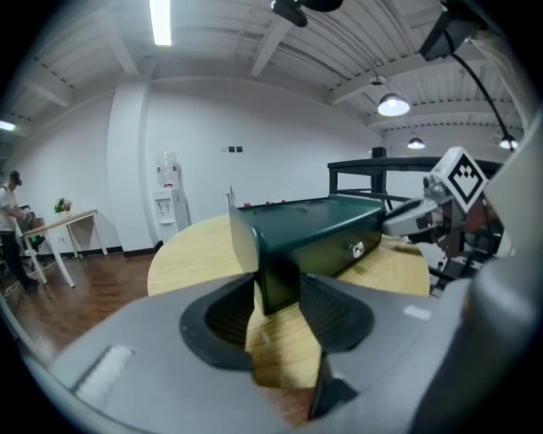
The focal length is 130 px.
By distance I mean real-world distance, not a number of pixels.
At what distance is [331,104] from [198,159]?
284.2 centimetres

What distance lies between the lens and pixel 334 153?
2.422 meters

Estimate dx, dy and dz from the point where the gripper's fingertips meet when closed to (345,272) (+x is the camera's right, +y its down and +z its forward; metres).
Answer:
(0.085, 0.018, 0.035)

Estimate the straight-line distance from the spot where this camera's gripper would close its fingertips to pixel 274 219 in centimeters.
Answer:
6.6

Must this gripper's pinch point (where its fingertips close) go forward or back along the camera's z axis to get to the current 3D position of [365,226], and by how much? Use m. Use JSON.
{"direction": "forward", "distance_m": 0.041}

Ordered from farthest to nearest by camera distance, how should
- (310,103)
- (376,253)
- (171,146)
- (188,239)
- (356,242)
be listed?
(310,103) > (171,146) > (188,239) > (376,253) > (356,242)

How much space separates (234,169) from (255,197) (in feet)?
1.706

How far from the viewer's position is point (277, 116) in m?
1.751

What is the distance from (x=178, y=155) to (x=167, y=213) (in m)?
0.764

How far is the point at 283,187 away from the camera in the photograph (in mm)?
2105

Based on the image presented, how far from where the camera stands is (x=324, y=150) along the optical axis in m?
2.295

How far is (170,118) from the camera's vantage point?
114.0 centimetres

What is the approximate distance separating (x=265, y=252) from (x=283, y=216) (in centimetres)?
7.9

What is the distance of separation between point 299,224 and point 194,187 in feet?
5.958

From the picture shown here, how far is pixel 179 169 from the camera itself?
4.559 ft

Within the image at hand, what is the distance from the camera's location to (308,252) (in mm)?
108

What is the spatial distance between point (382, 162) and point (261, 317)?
2.824ft

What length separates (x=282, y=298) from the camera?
105 mm

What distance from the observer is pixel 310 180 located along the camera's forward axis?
2.304 metres

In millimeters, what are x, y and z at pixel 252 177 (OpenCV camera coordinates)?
(-311, -597, 1848)

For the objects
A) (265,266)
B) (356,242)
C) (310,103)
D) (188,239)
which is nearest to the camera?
(265,266)

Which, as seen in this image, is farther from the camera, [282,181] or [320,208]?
[282,181]

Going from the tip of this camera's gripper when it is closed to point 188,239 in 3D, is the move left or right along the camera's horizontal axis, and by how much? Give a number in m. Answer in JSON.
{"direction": "left", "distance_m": 0.194}

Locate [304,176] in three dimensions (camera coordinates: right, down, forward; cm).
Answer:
(56.1, -74.1, 222.8)

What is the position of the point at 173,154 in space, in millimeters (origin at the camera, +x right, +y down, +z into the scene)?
(-1154, -729, 1175)

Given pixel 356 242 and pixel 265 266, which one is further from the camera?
pixel 356 242
